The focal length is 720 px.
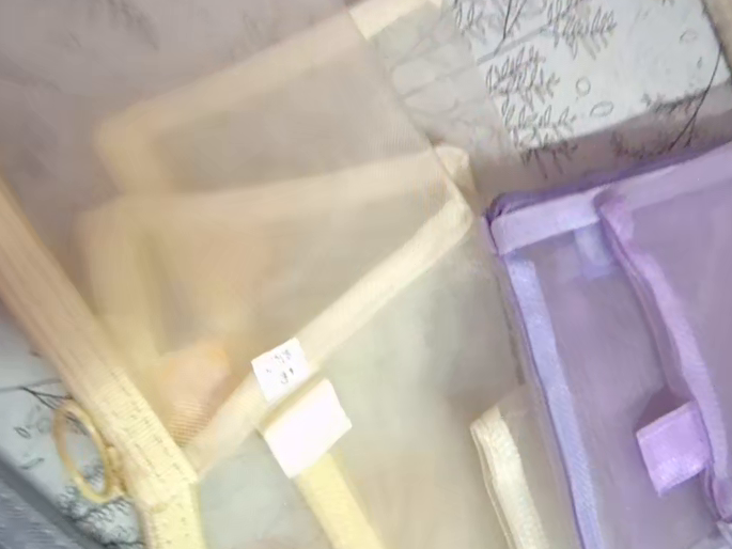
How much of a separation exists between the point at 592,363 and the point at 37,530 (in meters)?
0.17

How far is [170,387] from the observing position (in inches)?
8.17

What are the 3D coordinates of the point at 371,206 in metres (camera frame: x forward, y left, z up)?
(0.228, -0.002, 0.021)

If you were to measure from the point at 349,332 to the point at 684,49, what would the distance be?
176 millimetres

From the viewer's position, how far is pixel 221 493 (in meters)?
0.21

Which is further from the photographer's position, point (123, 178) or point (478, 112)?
point (478, 112)

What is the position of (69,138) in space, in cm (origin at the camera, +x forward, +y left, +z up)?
(19.8, 8.0, 3.5)

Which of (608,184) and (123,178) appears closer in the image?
(123,178)

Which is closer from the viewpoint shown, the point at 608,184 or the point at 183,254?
the point at 183,254

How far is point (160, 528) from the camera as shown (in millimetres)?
205

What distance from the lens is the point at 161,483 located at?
0.663ft

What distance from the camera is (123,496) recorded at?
0.21 metres

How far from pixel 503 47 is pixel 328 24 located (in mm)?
66

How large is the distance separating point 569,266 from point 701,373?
0.185 feet

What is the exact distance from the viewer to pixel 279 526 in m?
0.22

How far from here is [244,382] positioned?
0.21 meters

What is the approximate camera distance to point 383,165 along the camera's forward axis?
0.23m

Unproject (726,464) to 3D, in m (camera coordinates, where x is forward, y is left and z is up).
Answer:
(0.243, -0.122, -0.059)

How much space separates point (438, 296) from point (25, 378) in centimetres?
12.1

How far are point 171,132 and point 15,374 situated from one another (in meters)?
0.07

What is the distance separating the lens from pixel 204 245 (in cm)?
21.0
